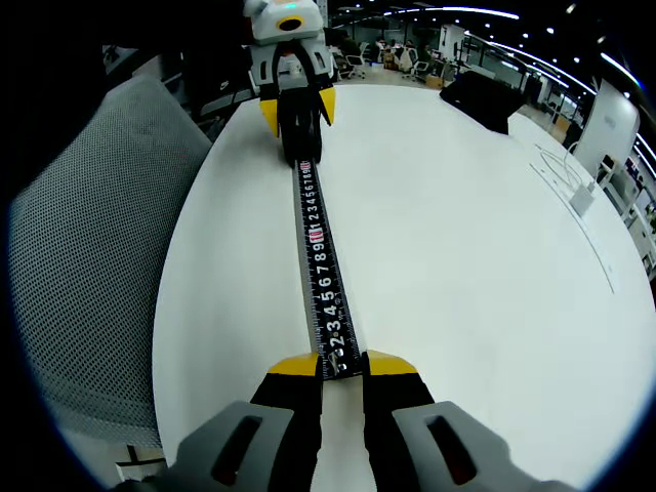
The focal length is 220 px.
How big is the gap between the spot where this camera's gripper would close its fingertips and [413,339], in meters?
0.047

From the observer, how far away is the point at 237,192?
220 millimetres

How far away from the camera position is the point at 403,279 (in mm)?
156

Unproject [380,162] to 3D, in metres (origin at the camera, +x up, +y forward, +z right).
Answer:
(0.106, 0.240, 0.052)

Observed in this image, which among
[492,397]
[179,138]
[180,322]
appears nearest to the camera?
[492,397]

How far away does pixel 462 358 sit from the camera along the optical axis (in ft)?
0.392

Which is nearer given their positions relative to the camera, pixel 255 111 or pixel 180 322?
pixel 180 322

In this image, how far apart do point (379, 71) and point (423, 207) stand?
5.300 meters

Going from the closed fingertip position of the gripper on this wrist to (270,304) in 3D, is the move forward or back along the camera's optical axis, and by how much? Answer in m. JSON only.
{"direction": "forward", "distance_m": 0.022}

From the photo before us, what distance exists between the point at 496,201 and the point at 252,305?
279 millimetres

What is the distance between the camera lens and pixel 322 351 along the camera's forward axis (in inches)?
4.70

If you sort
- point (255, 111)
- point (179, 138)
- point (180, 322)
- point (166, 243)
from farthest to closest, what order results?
point (255, 111), point (179, 138), point (166, 243), point (180, 322)

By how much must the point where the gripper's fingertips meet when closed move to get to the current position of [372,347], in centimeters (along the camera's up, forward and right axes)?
(0.0, 0.4, 1.9)

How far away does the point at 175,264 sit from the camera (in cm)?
16.8

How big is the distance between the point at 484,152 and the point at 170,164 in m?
0.487

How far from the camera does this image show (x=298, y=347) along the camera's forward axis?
0.428 feet

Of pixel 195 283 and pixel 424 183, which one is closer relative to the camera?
pixel 195 283

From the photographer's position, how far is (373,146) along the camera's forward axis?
264mm

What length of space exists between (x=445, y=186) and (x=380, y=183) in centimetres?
7.7

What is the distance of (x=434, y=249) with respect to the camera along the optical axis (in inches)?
6.68

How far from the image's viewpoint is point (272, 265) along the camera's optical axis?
166 millimetres

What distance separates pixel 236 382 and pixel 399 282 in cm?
13.6

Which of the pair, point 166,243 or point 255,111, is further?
point 255,111

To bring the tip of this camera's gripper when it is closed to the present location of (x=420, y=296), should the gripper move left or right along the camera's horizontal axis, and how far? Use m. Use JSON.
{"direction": "right", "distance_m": 0.057}

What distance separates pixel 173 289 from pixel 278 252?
0.348 ft

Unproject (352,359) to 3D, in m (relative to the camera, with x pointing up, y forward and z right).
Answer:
(-0.062, 0.115, 0.009)

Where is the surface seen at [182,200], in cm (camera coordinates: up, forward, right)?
(7.2, 24.4, -21.6)
